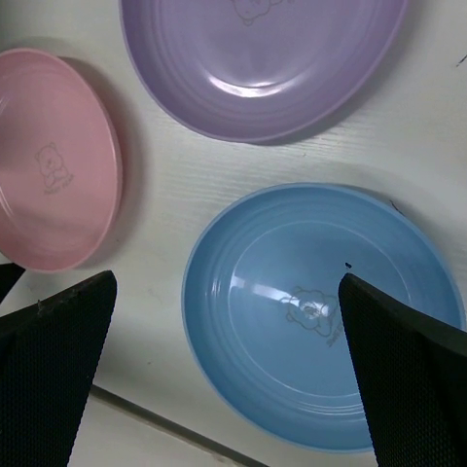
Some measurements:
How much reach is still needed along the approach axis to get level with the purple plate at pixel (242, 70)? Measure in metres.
0.185 m
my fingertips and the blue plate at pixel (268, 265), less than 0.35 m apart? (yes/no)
yes
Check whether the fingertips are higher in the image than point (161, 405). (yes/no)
yes
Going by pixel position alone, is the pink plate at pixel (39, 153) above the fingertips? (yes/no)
yes
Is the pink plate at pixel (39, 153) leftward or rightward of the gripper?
left
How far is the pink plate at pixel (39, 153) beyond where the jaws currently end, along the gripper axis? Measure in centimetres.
21.2 cm
